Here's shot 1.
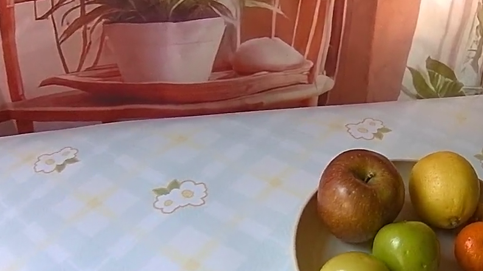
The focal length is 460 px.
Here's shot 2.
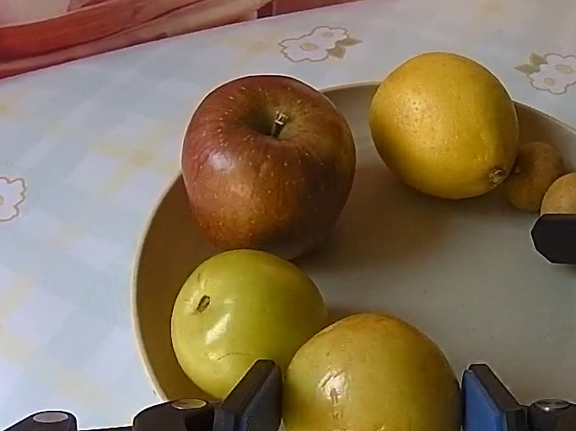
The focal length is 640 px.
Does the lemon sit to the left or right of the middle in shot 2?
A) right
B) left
A) right
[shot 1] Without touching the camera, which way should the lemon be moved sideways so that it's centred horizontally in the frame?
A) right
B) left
B) left
